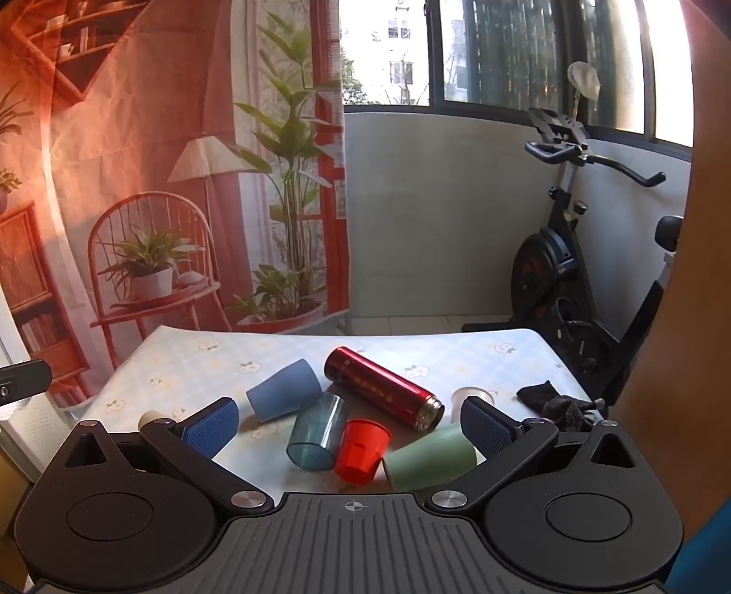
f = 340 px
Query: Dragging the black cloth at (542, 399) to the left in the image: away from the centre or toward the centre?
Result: toward the centre
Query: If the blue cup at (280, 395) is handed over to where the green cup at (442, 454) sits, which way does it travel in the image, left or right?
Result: right
